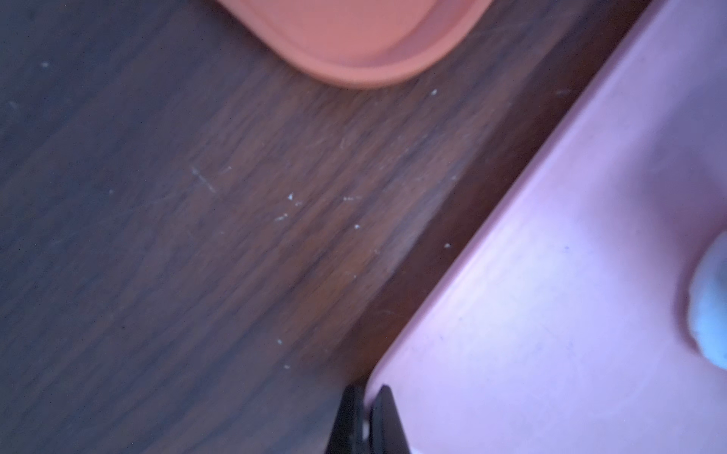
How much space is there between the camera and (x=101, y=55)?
0.07 metres

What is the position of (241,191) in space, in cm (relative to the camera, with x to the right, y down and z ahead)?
(-3.6, -1.2, 7.5)

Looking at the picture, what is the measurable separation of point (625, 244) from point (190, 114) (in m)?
0.14

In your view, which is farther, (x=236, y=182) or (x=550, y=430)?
(x=550, y=430)

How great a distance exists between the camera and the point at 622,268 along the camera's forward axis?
0.280ft

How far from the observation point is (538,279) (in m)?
0.08

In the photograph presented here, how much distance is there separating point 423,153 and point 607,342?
93mm

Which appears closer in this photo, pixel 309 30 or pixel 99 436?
pixel 309 30

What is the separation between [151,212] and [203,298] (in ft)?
0.09

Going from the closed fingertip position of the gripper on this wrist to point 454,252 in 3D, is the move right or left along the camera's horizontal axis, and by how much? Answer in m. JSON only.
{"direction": "right", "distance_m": 0.029}

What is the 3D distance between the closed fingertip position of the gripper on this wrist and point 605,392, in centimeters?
9.2

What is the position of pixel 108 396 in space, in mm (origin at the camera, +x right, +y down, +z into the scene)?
(-88, 52, 87)

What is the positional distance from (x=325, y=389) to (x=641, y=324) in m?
0.12

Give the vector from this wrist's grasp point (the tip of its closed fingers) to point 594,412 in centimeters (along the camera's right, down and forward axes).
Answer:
(9.0, 1.4, 0.3)

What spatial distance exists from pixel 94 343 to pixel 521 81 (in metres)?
0.15

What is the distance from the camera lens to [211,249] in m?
0.08

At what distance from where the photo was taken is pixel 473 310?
0.275 ft

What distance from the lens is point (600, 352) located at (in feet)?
0.30

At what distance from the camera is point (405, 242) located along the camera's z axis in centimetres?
8.1

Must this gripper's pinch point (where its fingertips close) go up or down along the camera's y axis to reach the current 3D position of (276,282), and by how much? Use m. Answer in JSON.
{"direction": "up", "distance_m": 0.036}

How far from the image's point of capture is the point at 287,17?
6.5 cm

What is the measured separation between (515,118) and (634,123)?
3.6 centimetres

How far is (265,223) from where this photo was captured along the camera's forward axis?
3.05 inches

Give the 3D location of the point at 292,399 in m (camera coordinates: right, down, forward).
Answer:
(-0.026, 0.055, 0.091)

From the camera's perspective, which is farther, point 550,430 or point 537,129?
point 550,430
